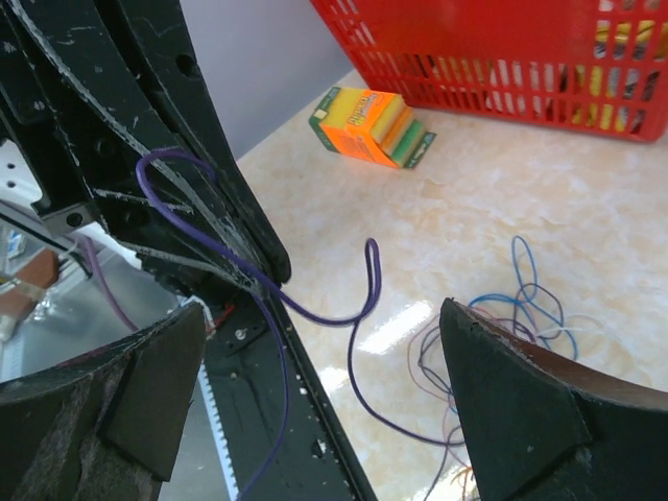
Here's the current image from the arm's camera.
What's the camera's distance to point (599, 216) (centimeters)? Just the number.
41.7

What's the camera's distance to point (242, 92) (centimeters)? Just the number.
72.2

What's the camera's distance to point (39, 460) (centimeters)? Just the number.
6.2

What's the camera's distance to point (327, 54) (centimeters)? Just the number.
74.2

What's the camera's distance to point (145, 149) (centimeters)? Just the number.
12.6

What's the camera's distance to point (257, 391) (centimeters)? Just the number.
48.9

